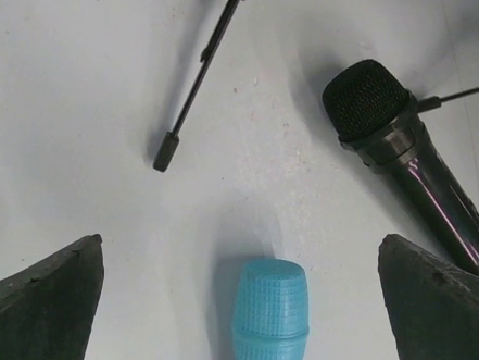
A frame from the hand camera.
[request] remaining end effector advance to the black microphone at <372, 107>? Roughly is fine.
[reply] 12 cm.
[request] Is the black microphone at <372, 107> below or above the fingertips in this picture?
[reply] Above.
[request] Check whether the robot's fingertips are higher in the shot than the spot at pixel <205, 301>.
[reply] Yes.
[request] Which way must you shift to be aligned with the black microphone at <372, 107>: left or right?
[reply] Right.
